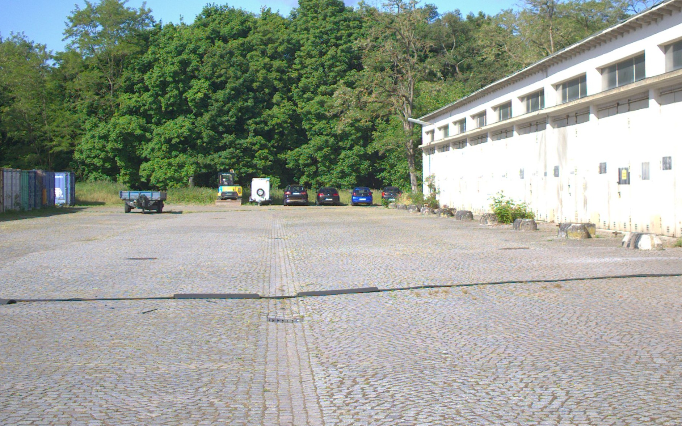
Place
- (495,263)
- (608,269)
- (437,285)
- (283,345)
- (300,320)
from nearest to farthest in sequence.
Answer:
1. (283,345)
2. (300,320)
3. (437,285)
4. (608,269)
5. (495,263)

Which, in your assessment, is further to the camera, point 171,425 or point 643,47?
point 643,47

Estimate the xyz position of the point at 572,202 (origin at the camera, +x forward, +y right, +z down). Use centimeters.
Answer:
(4238, 791, -34)

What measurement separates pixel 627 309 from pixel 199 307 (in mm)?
5366

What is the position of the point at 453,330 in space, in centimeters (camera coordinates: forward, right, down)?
(1304, 118, 123)

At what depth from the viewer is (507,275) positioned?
64.5 feet

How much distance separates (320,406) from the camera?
28.7ft

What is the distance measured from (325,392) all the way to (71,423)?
2.09m

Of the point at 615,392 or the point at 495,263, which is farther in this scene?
the point at 495,263

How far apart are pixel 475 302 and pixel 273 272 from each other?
22.6 ft

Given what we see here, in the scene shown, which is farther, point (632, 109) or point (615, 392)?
point (632, 109)

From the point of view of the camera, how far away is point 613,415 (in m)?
8.19

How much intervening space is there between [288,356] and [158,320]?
126 inches

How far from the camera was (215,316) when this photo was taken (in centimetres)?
1502

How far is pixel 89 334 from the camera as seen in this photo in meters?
13.0

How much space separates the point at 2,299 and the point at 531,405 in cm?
991

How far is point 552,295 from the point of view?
1636 centimetres

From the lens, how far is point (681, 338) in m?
11.7

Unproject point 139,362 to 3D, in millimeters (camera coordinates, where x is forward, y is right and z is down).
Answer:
(11046, -1795, 1319)

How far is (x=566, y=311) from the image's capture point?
14.4 m

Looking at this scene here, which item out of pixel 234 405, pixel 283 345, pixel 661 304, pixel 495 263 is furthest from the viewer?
pixel 495 263

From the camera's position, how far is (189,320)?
1459 centimetres

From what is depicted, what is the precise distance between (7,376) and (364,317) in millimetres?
5748
